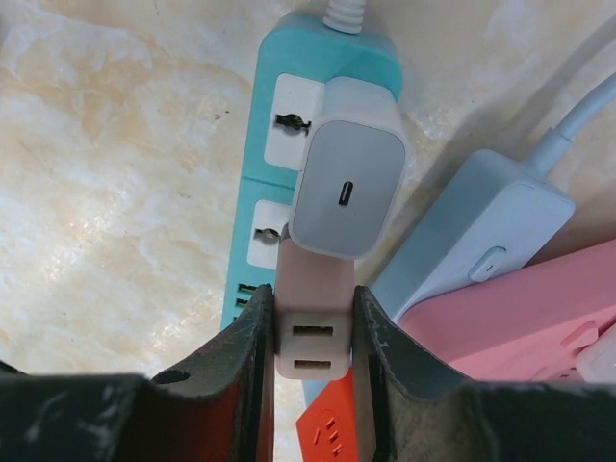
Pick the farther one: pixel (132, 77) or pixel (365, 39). Pixel (132, 77).
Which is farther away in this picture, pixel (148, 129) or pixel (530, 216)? Pixel (148, 129).
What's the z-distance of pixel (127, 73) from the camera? 0.174 metres.
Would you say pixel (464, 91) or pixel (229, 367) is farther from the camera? Pixel (464, 91).
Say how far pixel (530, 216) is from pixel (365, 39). 0.091 metres.
